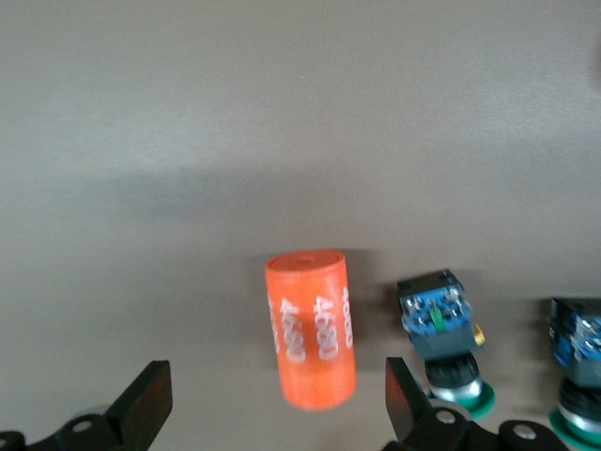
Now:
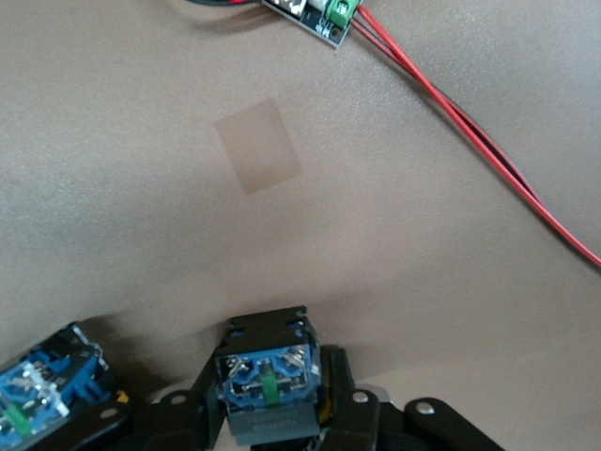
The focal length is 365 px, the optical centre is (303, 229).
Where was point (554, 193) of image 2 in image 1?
out of view
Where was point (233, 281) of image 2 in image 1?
[578, 270]
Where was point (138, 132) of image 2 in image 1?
[557, 157]
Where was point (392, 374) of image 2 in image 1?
out of view
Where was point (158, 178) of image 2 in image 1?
[557, 189]
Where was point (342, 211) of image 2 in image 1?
out of view
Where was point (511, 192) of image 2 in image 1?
out of view
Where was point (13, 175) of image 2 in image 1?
[462, 166]
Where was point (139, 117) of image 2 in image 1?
[562, 148]
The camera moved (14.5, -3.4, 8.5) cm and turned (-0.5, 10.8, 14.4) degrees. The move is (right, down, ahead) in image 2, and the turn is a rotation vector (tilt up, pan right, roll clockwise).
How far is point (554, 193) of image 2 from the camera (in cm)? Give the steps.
Match in image 1: out of view, so can't triangulate
Depth by eye ≈ 14.8 cm
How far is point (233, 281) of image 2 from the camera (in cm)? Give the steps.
Match in image 1: (578, 270)
Lens distortion: small
Corrected for the turn = (578, 270) rotated by (0.5, -10.8, -14.4) degrees = (484, 209)
Parallax in x = 484 - 233 = 251 px
Pixels from centre = 484 - 303 = 181 px
Depth = (focal length · move right - pixels from centre · move ahead) / parallax = (365 · 14.5 - 181 · 8.5) / 251 = (5292.5 - 1538.5) / 251 = 3754 / 251 = 15.0 cm
